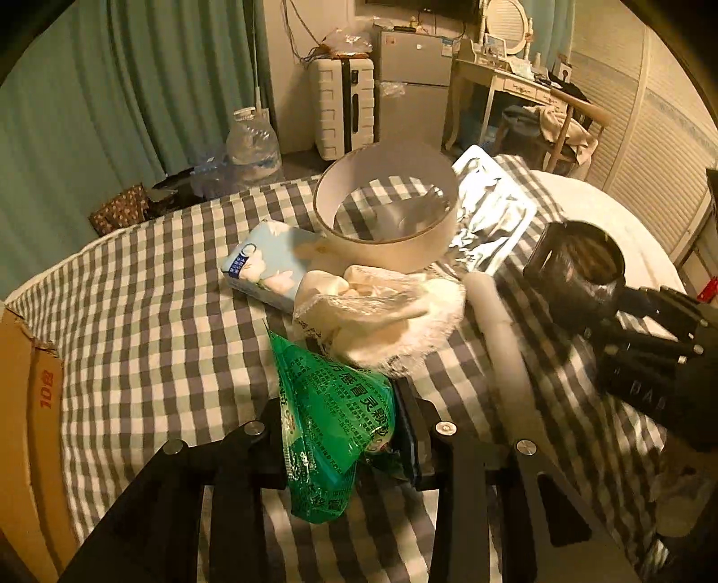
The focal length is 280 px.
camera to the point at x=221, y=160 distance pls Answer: 41.4 inches
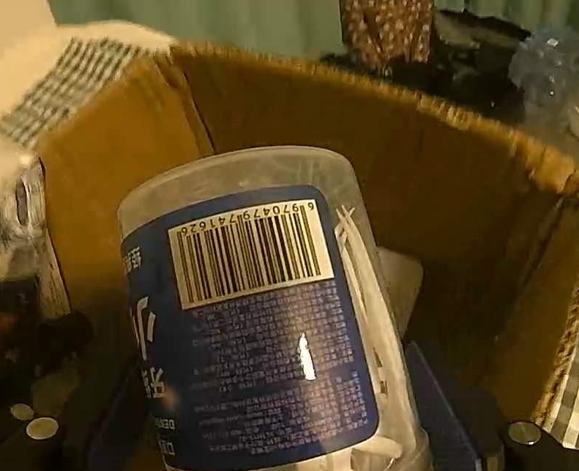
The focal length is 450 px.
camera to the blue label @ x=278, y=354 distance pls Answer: 3.2 inches
